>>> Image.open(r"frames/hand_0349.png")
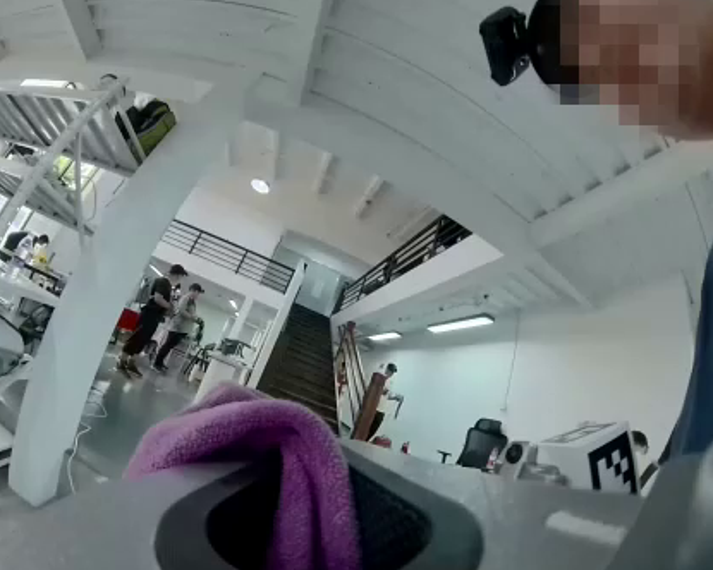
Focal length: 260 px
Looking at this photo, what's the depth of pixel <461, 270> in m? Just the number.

2.57

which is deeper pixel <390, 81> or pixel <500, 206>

pixel <500, 206>

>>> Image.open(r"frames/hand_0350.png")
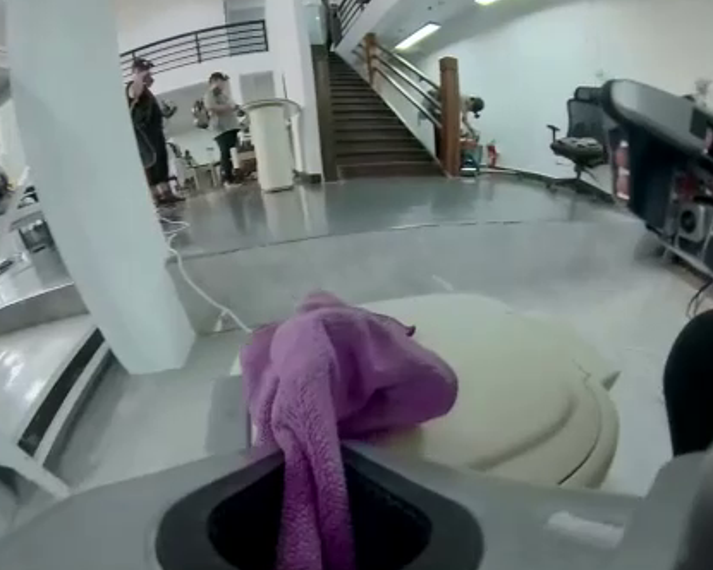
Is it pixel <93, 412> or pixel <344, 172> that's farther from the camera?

pixel <344, 172>

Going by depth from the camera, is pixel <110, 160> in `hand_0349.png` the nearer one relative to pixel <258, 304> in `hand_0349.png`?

yes

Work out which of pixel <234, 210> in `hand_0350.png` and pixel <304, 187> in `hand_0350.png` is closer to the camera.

pixel <234, 210> in `hand_0350.png`

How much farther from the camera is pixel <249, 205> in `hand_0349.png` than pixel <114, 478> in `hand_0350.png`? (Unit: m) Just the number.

6.49

